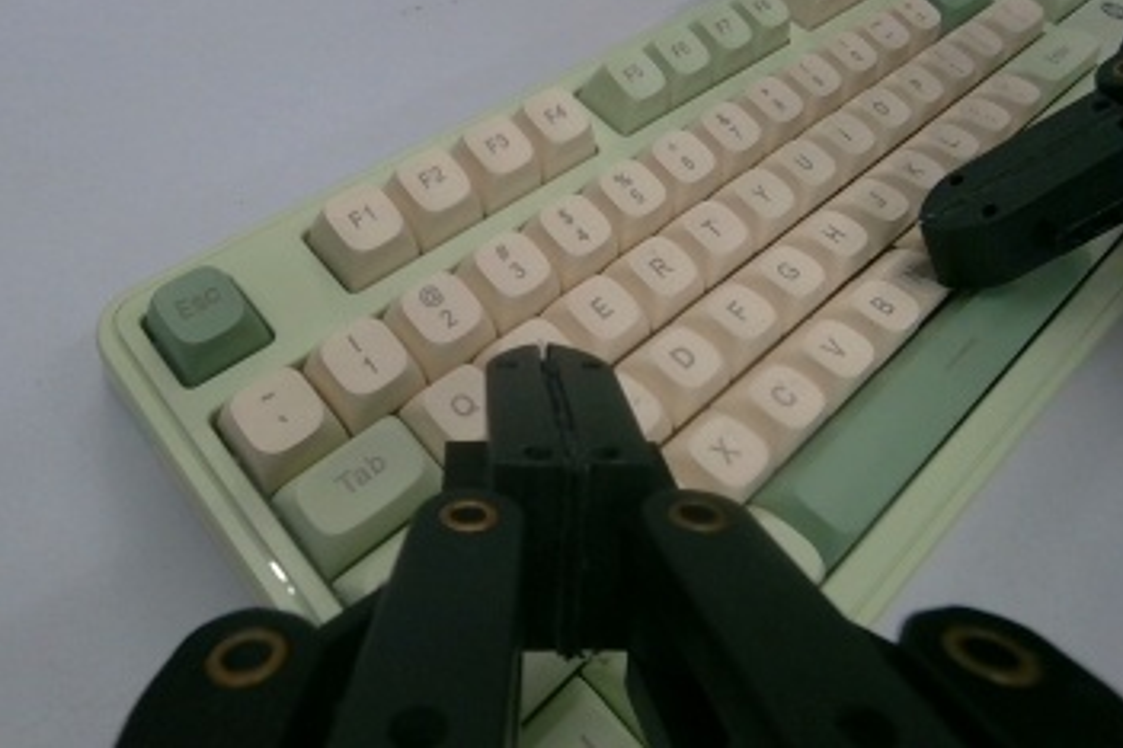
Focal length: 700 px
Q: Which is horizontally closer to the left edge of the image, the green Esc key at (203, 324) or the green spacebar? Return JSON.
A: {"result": "the green Esc key"}
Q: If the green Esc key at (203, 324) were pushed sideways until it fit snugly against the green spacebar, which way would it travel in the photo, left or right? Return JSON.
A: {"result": "right"}
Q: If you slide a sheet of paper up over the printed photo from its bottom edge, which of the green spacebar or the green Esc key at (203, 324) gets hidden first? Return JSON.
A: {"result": "the green spacebar"}
